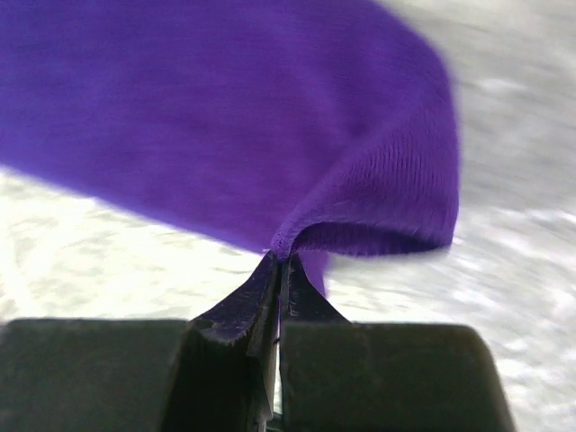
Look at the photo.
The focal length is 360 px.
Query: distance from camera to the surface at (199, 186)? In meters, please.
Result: Approx. 0.198 m
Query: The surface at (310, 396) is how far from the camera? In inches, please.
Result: Approx. 1.2 in
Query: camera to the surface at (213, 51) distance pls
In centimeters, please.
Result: Approx. 15.1 cm
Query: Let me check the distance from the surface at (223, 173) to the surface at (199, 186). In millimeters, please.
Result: Approx. 18 mm
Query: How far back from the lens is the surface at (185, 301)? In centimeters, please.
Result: Approx. 26.6 cm
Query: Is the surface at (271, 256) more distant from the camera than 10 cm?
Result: Yes
